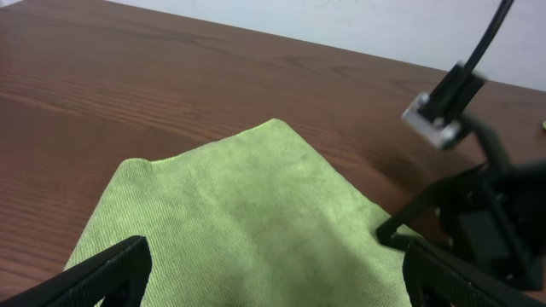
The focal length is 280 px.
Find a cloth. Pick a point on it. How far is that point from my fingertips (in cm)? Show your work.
Where the fingertips would meet: pixel (272, 252), depth ≈ 9.5 cm
Cloth: pixel (257, 223), depth ≈ 25.3 cm
Ahead = object depth − fingertip depth = 25.3 − 9.5 = 15.8 cm
Right of the fingertips ≈ -1.5 cm
Down from the fingertips ≈ 2.9 cm
Distance = √(ahead² + right² + down²) = √(15.8² + (-1.5)² + 2.9²) = 16.1 cm
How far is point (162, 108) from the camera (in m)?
0.352
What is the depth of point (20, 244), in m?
0.214
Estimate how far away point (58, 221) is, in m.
0.231
